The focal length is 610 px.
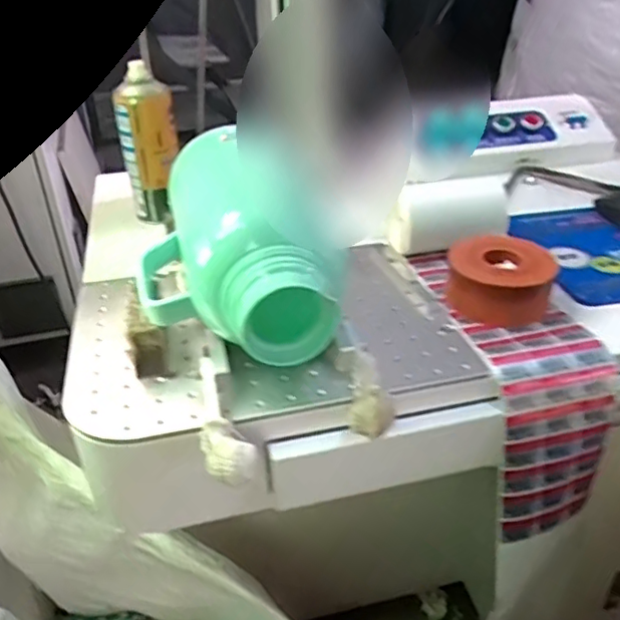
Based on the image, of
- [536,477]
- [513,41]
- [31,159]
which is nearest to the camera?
[536,477]

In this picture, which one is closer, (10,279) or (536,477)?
(536,477)

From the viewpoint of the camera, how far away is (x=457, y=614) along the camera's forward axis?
1.07 meters

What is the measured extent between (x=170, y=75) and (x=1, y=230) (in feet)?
3.71

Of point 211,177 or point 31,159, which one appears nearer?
point 211,177

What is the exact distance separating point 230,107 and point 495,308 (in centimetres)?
200.3

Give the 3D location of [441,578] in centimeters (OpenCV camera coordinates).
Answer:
(23.4, 47.6, 107.8)

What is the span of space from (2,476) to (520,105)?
947 mm

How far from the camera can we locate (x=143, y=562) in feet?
2.23

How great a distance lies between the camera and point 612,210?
2.487 ft

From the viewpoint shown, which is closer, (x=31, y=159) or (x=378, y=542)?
(x=378, y=542)

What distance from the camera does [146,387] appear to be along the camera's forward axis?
1.652ft

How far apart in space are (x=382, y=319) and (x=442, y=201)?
0.23m

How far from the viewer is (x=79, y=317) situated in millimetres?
584

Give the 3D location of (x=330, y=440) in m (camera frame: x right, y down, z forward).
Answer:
(0.017, 0.106, 0.492)

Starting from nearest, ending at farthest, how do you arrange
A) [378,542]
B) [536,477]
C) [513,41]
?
[536,477]
[378,542]
[513,41]

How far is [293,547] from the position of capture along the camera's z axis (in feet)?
3.53

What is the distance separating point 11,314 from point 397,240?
43.88 inches

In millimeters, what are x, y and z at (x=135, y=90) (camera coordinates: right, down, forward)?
(-202, -255, 707)

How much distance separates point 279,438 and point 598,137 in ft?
2.72

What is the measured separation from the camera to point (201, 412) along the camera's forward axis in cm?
46.9

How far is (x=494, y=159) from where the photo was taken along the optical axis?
95.5 cm

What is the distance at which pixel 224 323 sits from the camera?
1.540 ft
